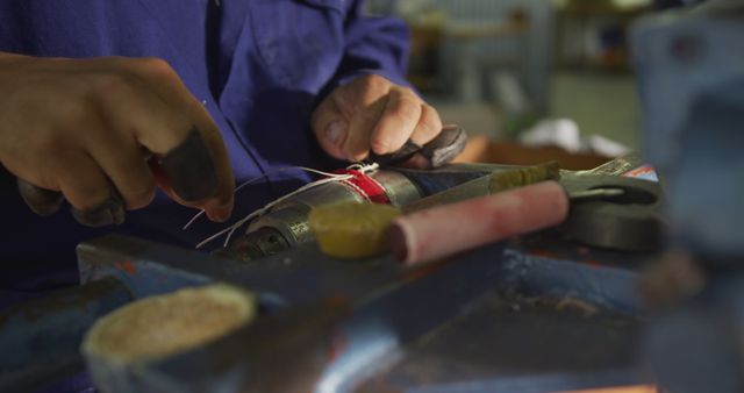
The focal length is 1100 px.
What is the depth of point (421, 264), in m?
0.554
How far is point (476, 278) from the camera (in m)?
0.581
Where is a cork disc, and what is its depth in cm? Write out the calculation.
Position in the image: (170, 323)
Endpoints: (83, 345), (255, 300)
Apparent size = √((255 − 83)² + (345 − 300)²) = 178 px
Actual size ≈ 8.2 cm
Depth = focal length × actual size / apparent size = 1100 × 8.2 / 178 = 50.7 cm
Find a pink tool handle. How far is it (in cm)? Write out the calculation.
Position in the image: (478, 221)
Endpoints: (392, 244), (566, 198)
Apparent size = √((566 − 392)² + (244 − 198)²) = 180 px
Actual size ≈ 9.3 cm
Depth = focal length × actual size / apparent size = 1100 × 9.3 / 180 = 56.8 cm
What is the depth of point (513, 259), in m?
0.602
